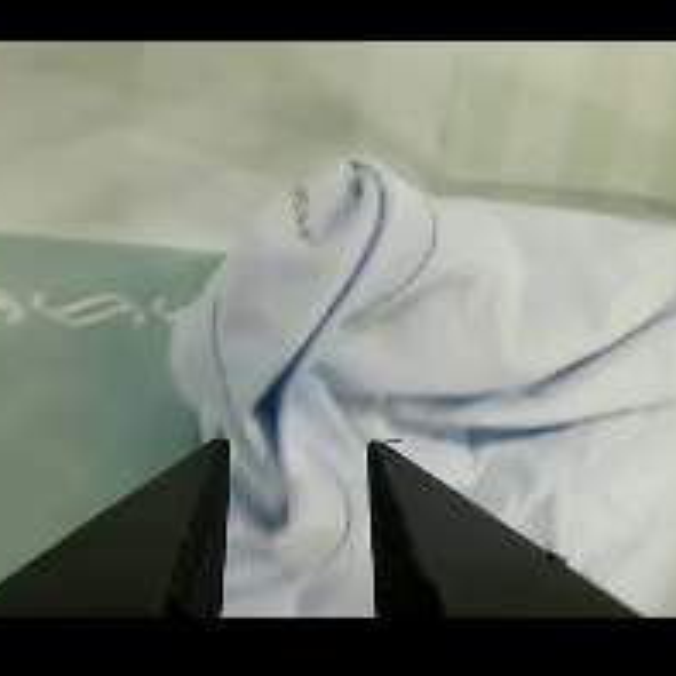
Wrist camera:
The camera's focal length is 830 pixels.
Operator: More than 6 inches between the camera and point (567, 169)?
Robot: yep
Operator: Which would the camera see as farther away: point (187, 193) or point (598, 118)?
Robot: point (598, 118)
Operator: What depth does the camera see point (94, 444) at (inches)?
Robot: 9.3 inches
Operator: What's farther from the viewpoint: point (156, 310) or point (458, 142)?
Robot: point (458, 142)
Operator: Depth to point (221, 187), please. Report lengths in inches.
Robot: 9.4 inches
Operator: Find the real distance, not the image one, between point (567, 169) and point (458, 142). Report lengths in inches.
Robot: 2.8 inches
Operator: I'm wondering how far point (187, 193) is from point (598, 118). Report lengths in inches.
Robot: 8.0 inches
